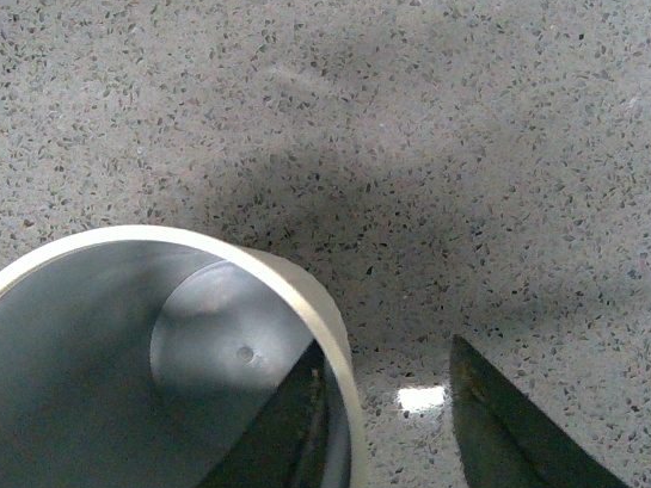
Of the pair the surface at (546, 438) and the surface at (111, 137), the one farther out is the surface at (111, 137).
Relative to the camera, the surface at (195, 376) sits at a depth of 17.4 cm.
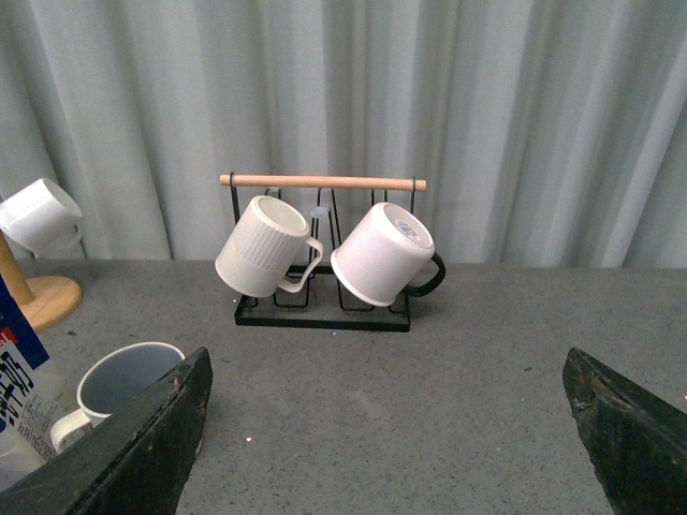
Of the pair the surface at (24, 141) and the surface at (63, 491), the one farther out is the surface at (24, 141).
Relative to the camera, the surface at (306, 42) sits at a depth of 53.7 cm.
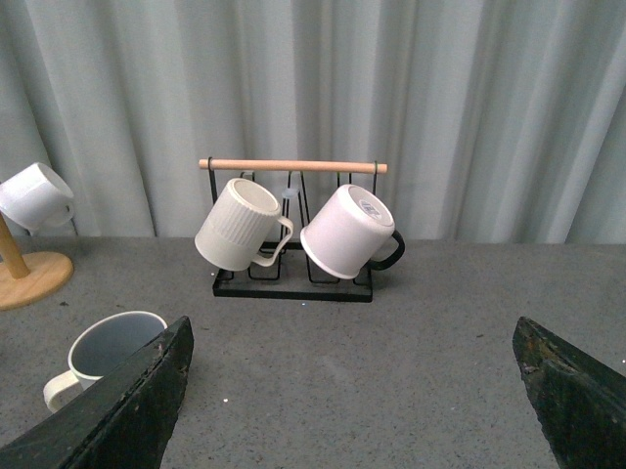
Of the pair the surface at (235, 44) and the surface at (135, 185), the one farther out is the surface at (135, 185).
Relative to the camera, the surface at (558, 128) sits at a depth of 61.9 cm.
